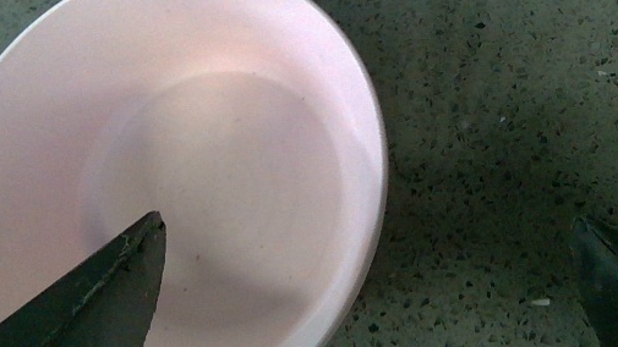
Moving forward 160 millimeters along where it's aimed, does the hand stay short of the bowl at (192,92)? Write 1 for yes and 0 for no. 0
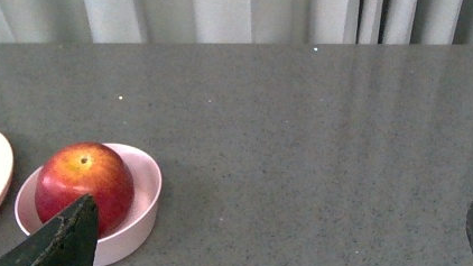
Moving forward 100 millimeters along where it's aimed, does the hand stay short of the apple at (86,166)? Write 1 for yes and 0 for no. 1
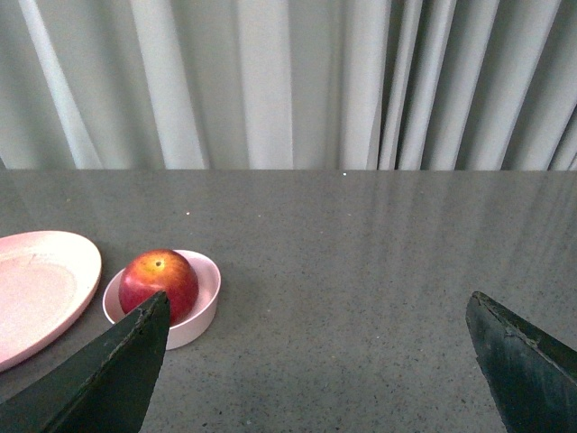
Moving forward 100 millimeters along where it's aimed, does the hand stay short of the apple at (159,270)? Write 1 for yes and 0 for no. 1
